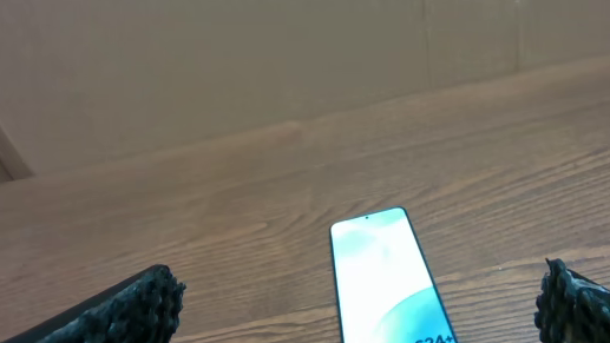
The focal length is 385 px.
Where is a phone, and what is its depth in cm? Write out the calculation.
Pixel: (386, 288)
Endpoints: (337, 295), (434, 282)
Size in pixels = sqrt((434 - 337)^2 + (295 - 282)^2) = 98 px
Physical size ≈ 7.5 cm
Depth = focal length * physical size / size in pixels = 385 * 7.5 / 98 = 29.5 cm
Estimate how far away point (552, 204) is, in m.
0.348
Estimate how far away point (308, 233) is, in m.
0.375
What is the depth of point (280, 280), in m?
0.329
